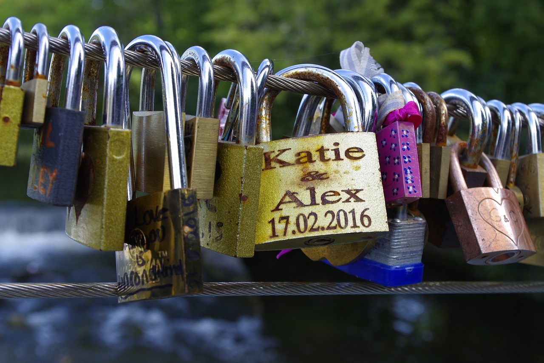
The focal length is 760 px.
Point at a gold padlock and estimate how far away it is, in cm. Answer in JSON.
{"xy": [161, 215], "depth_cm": 27.1}
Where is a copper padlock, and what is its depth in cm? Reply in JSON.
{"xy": [486, 217], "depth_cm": 34.4}
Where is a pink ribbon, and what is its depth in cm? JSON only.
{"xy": [404, 115], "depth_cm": 32.4}
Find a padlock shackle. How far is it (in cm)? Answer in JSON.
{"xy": [168, 104], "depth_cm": 28.0}
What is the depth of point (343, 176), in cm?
30.8
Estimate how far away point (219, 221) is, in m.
0.303
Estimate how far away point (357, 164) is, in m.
0.308
